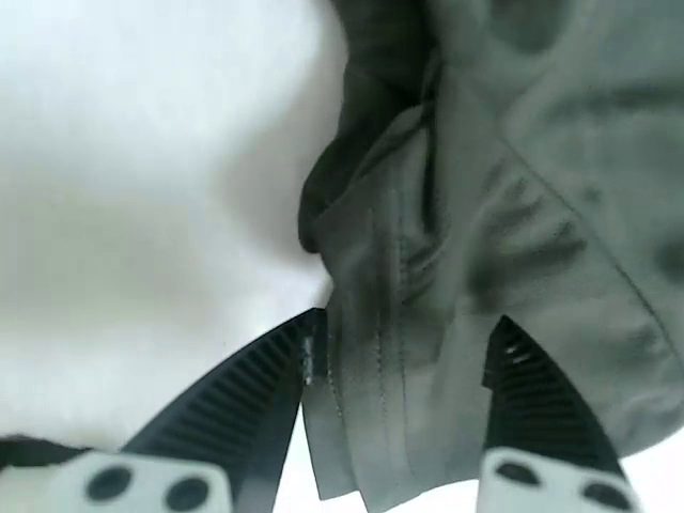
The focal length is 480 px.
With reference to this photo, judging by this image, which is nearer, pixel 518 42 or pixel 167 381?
pixel 518 42

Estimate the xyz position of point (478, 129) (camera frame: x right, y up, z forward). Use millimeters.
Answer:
(31, 32, 121)

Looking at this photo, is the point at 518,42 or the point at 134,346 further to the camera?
the point at 134,346

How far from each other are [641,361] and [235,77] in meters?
0.14

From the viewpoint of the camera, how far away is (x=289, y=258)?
0.13m

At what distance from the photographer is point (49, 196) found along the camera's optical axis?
0.12 meters

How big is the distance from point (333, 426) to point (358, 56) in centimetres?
10.2

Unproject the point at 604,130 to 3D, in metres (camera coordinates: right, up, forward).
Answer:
(0.067, 0.033, 0.128)

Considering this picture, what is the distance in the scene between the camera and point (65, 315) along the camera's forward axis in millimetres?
136

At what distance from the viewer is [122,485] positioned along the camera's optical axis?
70mm

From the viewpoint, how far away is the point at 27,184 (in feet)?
0.41

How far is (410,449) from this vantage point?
0.478 ft

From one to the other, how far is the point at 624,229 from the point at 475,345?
53mm

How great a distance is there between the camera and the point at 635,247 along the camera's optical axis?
13.8 cm

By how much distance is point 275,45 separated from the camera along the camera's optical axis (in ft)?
0.39

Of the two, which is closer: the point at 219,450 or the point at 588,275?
the point at 219,450

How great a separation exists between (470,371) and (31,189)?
0.424ft

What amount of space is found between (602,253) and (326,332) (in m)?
0.08

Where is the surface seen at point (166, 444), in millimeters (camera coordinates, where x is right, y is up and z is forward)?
(-31, -31, 81)

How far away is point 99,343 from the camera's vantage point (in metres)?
0.14

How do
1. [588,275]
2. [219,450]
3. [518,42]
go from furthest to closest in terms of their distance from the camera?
1. [588,275]
2. [518,42]
3. [219,450]

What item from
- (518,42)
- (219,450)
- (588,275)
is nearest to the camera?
(219,450)
